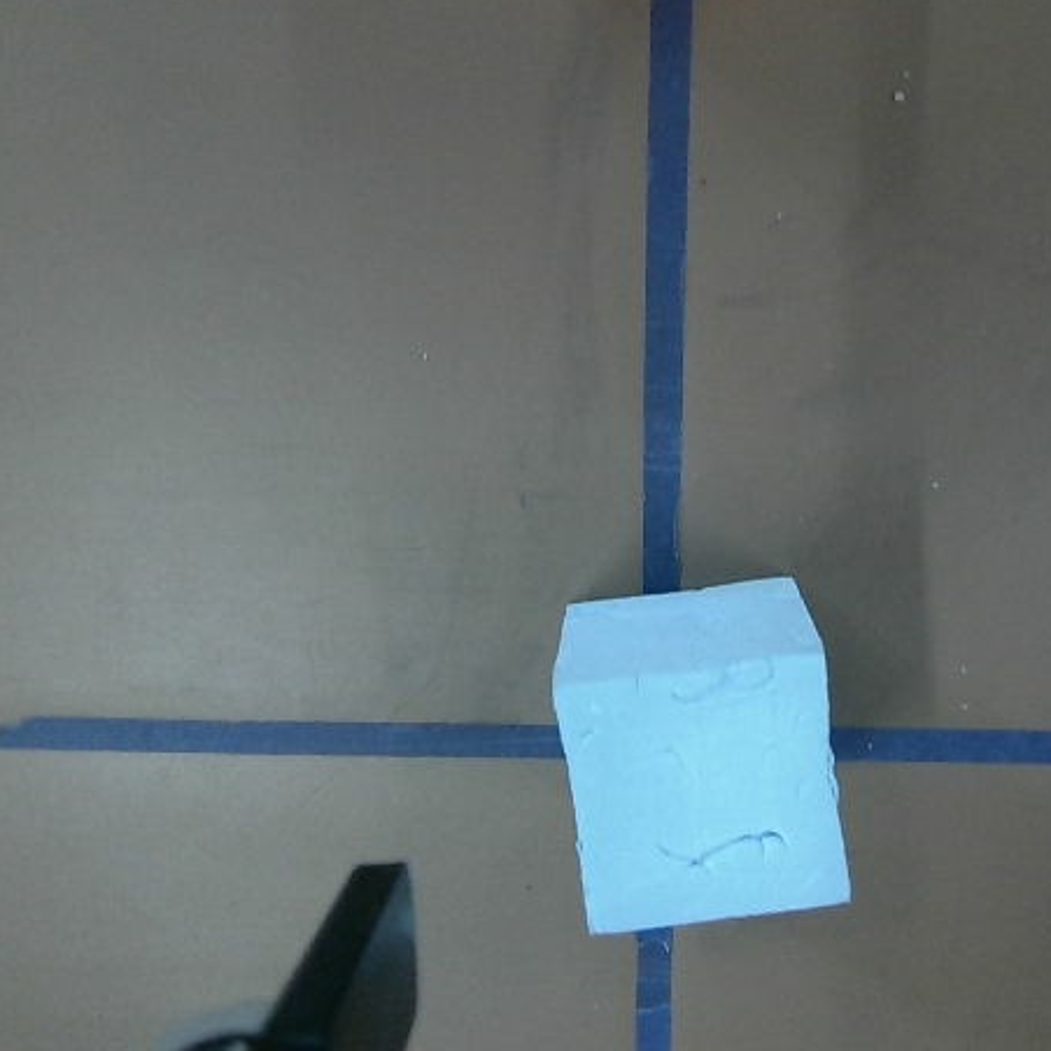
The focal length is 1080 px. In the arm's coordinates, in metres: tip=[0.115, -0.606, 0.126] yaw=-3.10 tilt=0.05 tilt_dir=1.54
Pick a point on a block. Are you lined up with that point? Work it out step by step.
Block: pixel (688, 695)
Where the gripper would land: (712, 707)
Offset right in the picture ≈ -0.006 m
Offset up in the picture ≈ 0.002 m
Picture right, in the arm's axes = (cos(yaw), sin(yaw)) = (cos(-3.10), sin(-3.10)) = (-0.999, -0.042)
Picture up, in the arm's axes = (-sin(yaw), cos(yaw)) = (0.042, -0.999)
Move = offset right × picture right + offset up × picture up = -0.006 × (-0.999, -0.042) + 0.002 × (0.042, -0.999) = (0.006, -0.002) m
Target = tip + move = (0.115, -0.606) + (0.006, -0.002) = (0.121, -0.608) m
Length of the move = √(0.006² + (-0.002)²) = 0.006 m
Lined up (within 0.02 m)? 0.006 < 0.02, so yes
